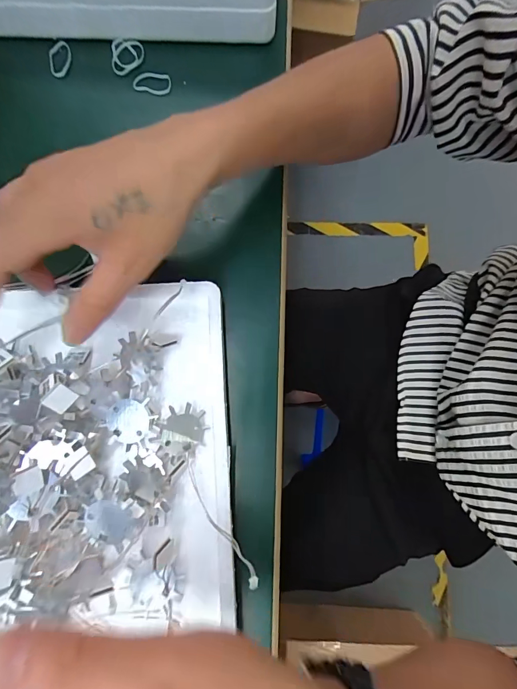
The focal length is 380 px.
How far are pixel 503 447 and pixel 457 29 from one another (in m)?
0.29

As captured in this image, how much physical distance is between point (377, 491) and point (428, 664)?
9.08 inches

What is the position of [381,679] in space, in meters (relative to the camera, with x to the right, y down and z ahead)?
(0.071, 0.193, 0.218)

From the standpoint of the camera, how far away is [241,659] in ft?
0.47

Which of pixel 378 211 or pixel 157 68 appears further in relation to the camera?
pixel 378 211

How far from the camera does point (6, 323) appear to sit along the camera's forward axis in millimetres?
281

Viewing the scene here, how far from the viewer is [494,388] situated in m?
0.30

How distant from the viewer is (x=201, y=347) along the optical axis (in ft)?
0.92

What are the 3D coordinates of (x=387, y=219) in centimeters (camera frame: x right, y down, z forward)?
(37.9, -36.7, 111.0)

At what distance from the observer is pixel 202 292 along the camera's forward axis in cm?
27.9

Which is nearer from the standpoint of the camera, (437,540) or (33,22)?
(33,22)

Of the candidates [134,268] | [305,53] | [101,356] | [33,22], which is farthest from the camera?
[305,53]

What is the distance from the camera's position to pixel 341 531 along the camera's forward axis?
482 millimetres

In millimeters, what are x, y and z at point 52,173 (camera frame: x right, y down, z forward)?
(-111, -92, 203)

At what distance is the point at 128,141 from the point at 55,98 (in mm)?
222

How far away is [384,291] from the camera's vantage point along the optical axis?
505 millimetres

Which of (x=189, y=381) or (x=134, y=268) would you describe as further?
(x=189, y=381)

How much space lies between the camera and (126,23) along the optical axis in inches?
13.04

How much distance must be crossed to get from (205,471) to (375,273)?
102.6 centimetres

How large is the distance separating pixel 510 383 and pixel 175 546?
275 mm

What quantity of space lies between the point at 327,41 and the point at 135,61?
31.67 inches

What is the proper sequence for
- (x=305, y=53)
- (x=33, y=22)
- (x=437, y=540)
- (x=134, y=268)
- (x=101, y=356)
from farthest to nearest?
(x=305, y=53) → (x=437, y=540) → (x=33, y=22) → (x=101, y=356) → (x=134, y=268)

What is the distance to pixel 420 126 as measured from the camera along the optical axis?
0.31 meters
